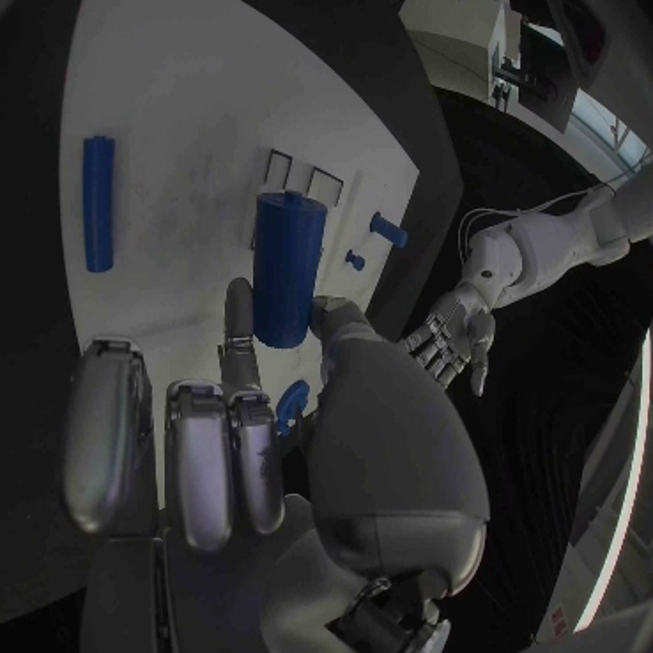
The spot at (x=229, y=245) lies at roughly 6.0 in from the camera.
The distance from the camera to the spot at (x=245, y=225) comes out to 6.1 in.
Looking through the camera, the spot at (x=218, y=232) is about 5.5 in away.
The spot at (x=331, y=184) lies at a distance from the spot at (x=337, y=246) of about 2.8 in.
Of the spot at (x=268, y=92) and the spot at (x=331, y=184), the one farther from the camera is the spot at (x=331, y=184).
